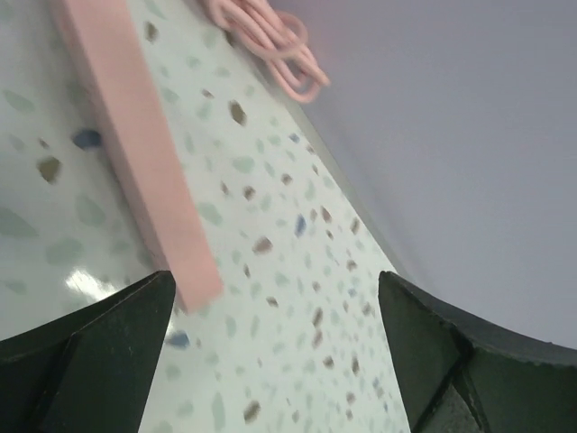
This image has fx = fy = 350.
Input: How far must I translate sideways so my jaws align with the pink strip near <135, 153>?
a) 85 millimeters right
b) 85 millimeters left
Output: b) 85 millimeters left
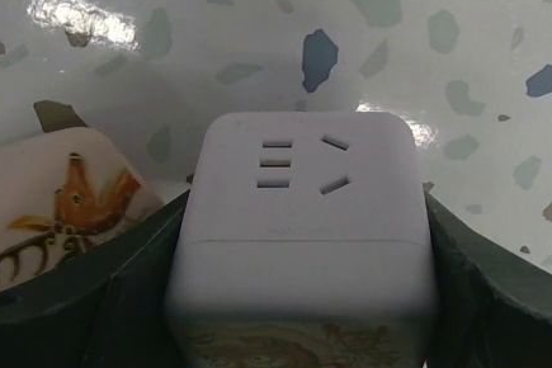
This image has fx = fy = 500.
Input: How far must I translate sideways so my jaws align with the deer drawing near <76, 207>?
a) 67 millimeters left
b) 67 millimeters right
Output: a) 67 millimeters left
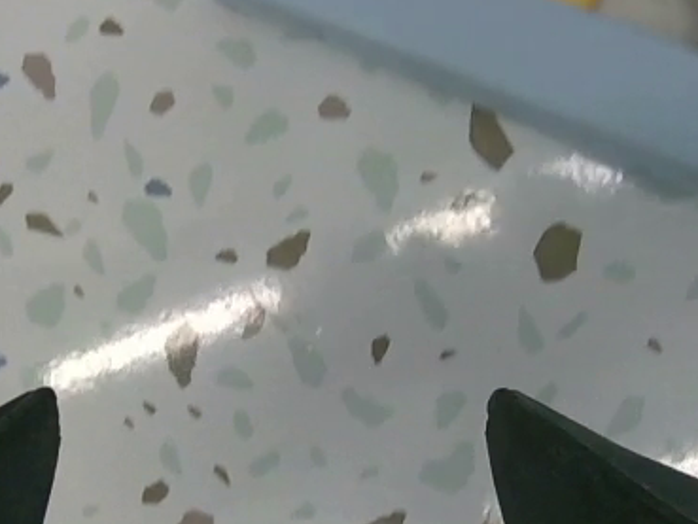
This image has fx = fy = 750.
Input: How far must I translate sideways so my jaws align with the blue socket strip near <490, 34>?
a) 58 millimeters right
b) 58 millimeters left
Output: a) 58 millimeters right
